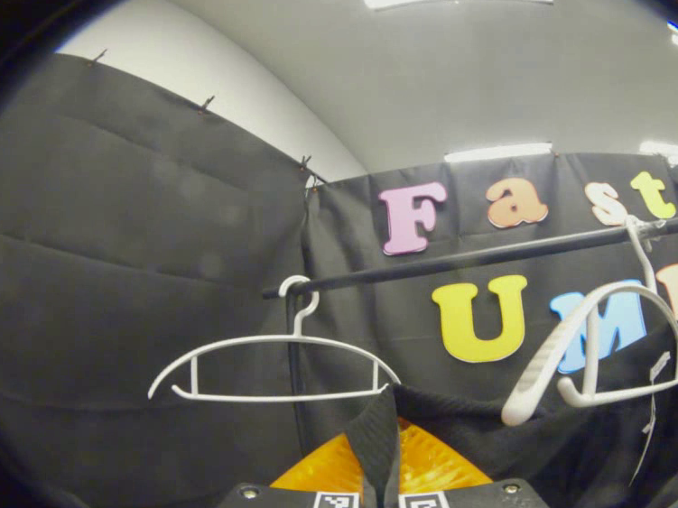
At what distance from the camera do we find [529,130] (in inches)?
86.11

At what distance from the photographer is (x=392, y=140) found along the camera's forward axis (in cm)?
281.0

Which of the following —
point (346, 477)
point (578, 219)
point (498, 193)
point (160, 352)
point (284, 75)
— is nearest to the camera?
point (346, 477)

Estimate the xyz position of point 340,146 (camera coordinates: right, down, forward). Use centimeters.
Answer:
(-1.0, -124.6, 277.0)

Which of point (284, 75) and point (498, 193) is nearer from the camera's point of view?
point (498, 193)

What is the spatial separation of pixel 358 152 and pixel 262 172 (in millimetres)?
2067

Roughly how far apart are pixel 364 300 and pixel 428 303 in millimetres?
272

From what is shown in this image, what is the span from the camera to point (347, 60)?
73.06 inches

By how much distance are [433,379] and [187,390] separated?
853mm

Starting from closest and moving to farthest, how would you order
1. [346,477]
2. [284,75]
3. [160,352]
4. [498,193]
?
[346,477]
[160,352]
[498,193]
[284,75]

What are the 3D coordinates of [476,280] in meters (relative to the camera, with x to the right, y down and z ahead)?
(0.532, 0.111, 1.029)

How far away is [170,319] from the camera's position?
73.1 cm

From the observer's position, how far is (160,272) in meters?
0.748

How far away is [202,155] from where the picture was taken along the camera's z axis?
98.5 cm

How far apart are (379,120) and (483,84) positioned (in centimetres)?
108.3

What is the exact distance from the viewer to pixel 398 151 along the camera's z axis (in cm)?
296.7

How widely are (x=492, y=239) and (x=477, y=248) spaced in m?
0.080

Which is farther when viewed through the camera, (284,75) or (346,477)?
(284,75)

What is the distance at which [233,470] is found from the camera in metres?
0.680

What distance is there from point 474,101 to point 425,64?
620mm

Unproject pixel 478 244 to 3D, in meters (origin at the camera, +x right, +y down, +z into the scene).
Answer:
(0.566, -0.050, 1.085)

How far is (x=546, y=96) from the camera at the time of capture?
1.697m

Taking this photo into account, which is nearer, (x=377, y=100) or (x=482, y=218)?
(x=482, y=218)
